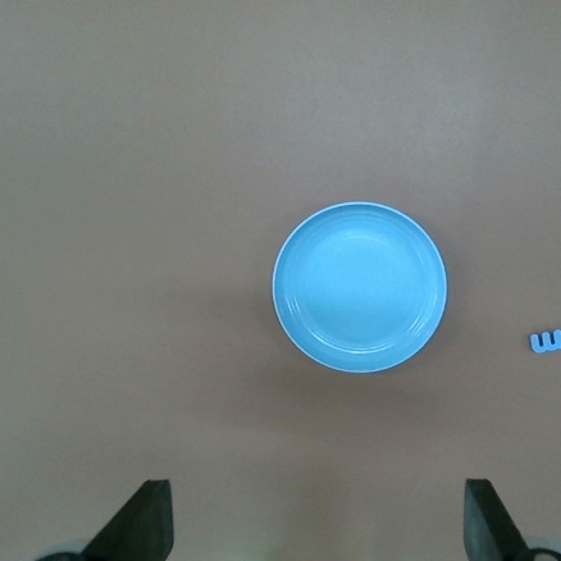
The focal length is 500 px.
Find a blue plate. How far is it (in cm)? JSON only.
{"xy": [360, 277], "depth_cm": 58.2}
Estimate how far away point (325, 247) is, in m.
0.576
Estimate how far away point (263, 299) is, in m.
0.600
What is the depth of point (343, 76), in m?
0.541
